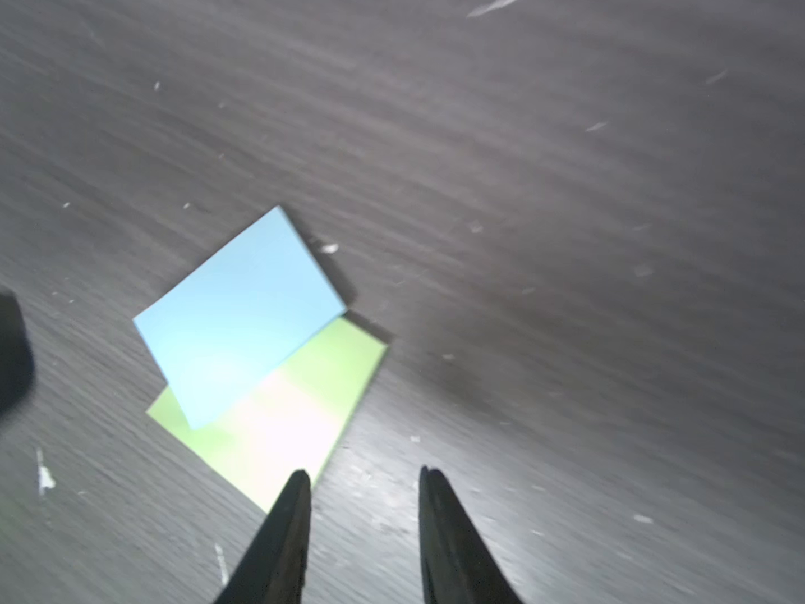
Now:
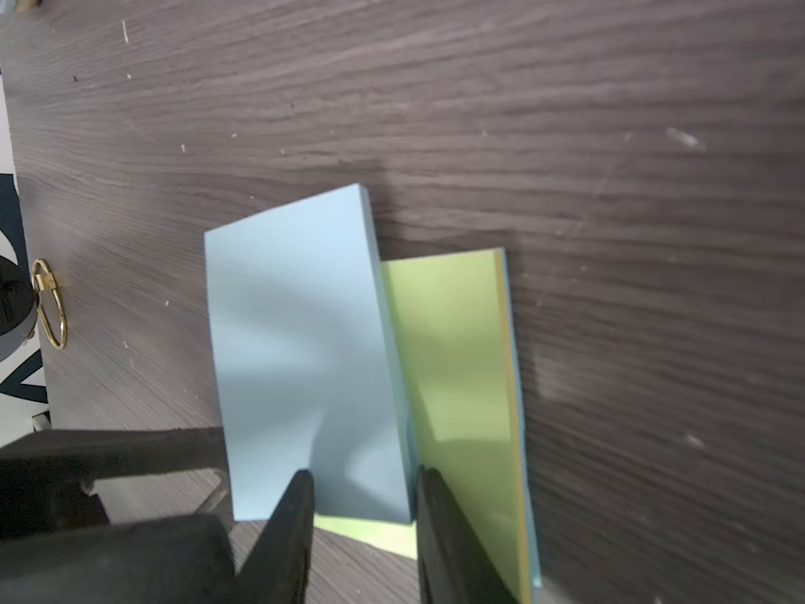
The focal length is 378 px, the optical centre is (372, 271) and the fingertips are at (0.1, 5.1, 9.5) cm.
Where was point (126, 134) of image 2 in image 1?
[77, 35]
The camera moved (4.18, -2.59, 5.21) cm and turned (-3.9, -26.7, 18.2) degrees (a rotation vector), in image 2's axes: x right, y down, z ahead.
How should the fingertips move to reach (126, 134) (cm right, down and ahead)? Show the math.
Match in image 1: (77, 35)
Lens distortion: small
With the camera's turn undone = (77, 35) rotated by (3.9, 26.7, -18.2) degrees = (243, 118)
Shift in x = 243 - 126 = 117 px
Pixels from centre = 243 - 372 = -129 px
Depth = (focal length * move right - pixels from centre * move ahead) / shift = (378 * 4.18 - (-129) * 5.21) / 117 = (1580.04 - (-672.09)) / 117 = 2252.13 / 117 = 19.2 cm
Right of the camera: about -12.5 cm
Down from the camera: about -6.5 cm
Offset = (right, down, depth) - fingertips = (-12.5, -6.5, 19.2) - (0.1, 5.1, 9.5) = (-12.6, -11.6, 9.7) cm
Is that point where the fingertips would close? no
